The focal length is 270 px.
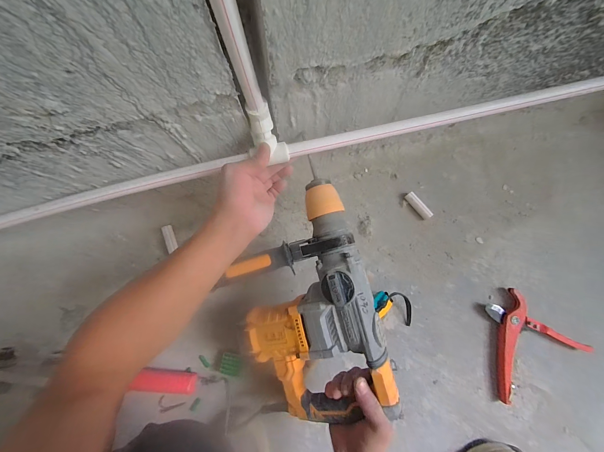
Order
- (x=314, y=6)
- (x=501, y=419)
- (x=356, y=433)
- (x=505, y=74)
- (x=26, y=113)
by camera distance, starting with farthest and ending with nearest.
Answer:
(x=501, y=419)
(x=505, y=74)
(x=356, y=433)
(x=26, y=113)
(x=314, y=6)

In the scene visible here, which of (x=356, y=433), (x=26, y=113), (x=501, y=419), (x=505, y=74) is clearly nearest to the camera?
(x=26, y=113)

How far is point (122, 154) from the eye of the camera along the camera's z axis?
1.172 feet

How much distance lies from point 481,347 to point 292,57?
607 millimetres

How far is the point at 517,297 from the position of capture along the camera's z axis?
0.521 m

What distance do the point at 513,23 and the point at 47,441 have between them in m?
0.603

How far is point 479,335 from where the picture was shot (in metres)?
0.531

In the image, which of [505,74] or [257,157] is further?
[505,74]

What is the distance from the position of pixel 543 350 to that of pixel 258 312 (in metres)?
0.576

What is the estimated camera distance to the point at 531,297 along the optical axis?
0.570 metres

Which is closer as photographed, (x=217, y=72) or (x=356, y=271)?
(x=217, y=72)

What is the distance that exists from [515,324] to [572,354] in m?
0.152

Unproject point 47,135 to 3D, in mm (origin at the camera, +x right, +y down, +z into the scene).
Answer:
(-270, -96, 283)

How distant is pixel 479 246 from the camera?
1.838 ft

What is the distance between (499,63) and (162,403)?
83.2 centimetres

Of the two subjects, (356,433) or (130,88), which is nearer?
(130,88)

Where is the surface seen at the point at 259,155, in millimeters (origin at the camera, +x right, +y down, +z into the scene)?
(-58, -96, 364)

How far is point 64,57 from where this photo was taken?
8.17 inches

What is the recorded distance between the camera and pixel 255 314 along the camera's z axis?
0.440 meters

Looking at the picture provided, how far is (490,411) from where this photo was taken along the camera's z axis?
517 millimetres

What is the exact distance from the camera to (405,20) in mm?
257

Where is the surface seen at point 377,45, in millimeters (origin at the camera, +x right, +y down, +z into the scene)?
(79, -189, 278)

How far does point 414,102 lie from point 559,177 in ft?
1.401
